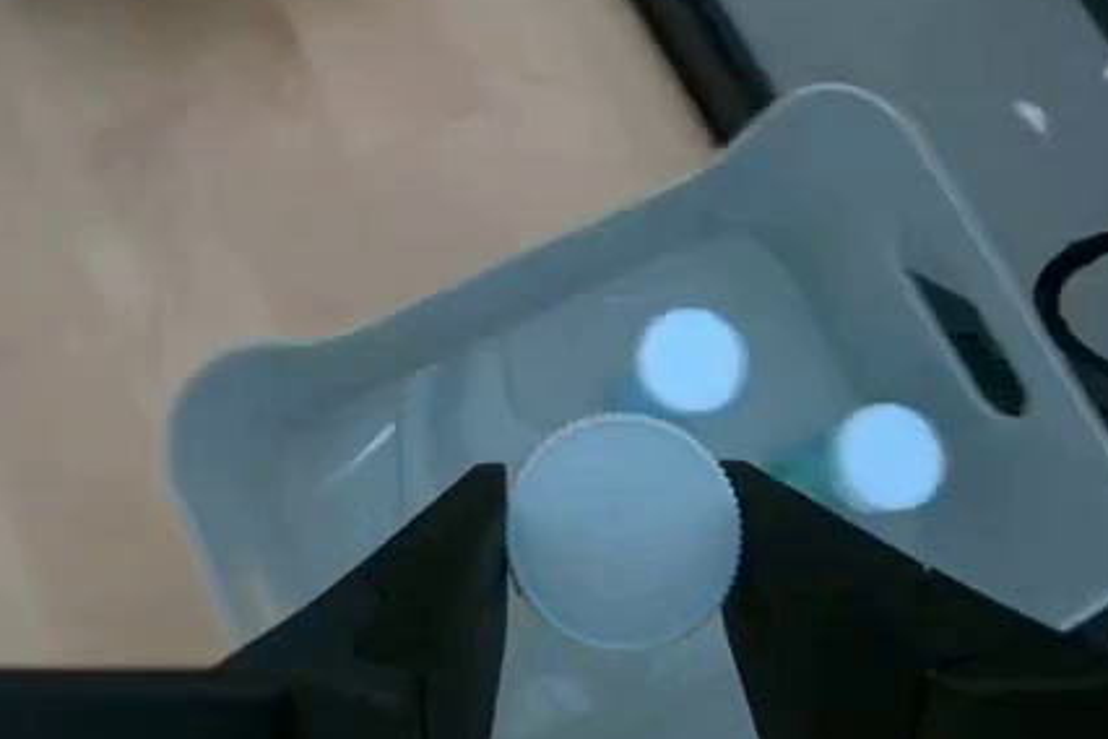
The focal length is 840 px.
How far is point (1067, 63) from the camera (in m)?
1.28
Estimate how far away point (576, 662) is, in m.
0.25
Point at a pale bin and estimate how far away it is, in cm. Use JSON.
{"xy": [339, 441], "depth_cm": 25.6}
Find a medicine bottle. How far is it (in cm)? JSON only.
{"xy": [628, 526], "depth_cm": 9.6}
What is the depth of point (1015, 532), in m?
0.22
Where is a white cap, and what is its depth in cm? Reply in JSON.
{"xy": [526, 539], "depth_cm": 9.6}
